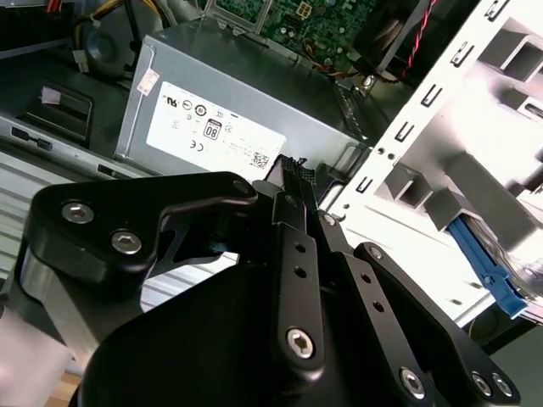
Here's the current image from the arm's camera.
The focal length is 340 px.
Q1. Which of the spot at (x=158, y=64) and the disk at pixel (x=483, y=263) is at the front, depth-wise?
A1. spot at (x=158, y=64)

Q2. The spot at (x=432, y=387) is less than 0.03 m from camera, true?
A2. Nope

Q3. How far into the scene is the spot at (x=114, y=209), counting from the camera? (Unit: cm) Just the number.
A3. 7.8

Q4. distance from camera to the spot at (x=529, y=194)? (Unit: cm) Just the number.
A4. 37.1

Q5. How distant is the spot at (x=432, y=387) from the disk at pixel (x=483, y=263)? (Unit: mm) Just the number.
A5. 295

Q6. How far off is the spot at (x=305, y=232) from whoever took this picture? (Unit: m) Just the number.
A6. 0.111

